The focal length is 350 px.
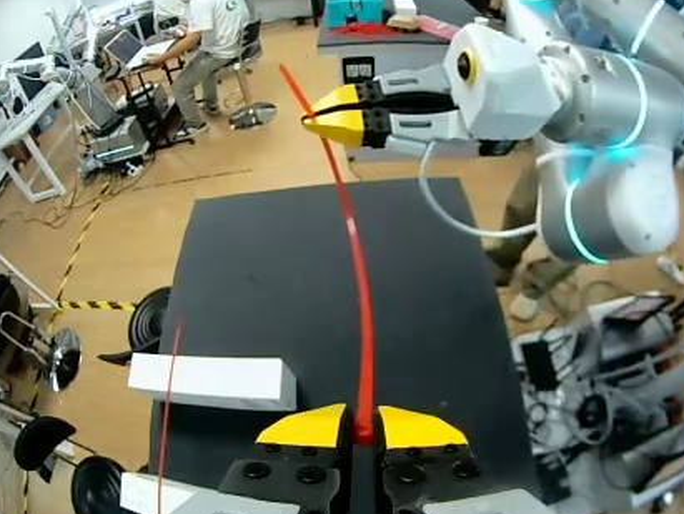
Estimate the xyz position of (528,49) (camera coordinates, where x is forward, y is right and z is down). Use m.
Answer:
(0.201, 0.135, -0.155)

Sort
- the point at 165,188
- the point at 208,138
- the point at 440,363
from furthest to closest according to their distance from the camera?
the point at 208,138 → the point at 165,188 → the point at 440,363

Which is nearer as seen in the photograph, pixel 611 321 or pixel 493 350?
pixel 493 350

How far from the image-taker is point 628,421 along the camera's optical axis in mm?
850

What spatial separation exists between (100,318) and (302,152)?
1.580 metres

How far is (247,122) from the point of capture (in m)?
2.406

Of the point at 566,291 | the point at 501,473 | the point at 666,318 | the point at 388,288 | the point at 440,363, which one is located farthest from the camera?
the point at 566,291

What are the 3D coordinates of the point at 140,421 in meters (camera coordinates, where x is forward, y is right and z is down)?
(1.280, -0.923, 0.737)

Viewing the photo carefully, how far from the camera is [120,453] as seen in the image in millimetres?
1188

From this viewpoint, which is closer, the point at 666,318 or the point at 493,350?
the point at 493,350

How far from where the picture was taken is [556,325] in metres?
1.366

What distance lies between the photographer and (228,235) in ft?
2.629

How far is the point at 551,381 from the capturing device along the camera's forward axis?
1135 mm

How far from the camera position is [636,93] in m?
0.195

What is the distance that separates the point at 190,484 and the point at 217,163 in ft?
6.795

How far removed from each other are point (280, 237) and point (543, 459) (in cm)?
118.4

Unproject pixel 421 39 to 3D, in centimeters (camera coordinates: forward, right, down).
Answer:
(141.5, 36.2, -103.9)

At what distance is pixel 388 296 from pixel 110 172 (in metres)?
2.689

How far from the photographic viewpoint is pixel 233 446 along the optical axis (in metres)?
0.532

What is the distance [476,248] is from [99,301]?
1949mm

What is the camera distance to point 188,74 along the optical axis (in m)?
1.907

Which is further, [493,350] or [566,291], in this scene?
[566,291]

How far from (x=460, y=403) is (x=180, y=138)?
8.431ft
